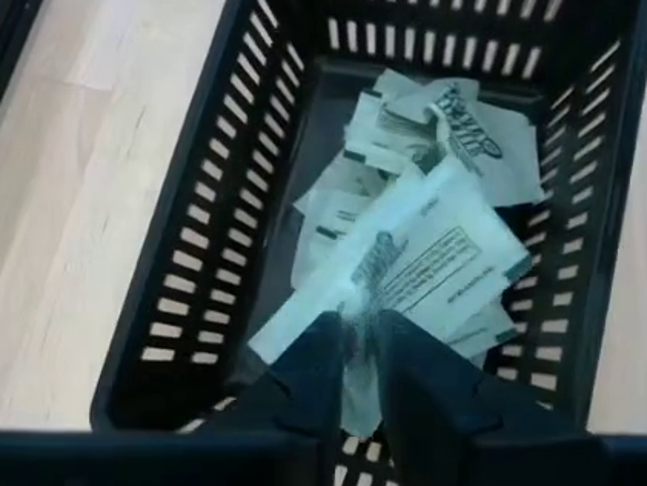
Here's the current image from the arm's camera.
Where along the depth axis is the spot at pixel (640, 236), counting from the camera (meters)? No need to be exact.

0.16 m

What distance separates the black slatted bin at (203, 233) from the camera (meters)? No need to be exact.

0.15 m

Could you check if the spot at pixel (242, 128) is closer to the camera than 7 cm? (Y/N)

N

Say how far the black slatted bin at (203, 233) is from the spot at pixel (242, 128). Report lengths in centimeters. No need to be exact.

4 cm

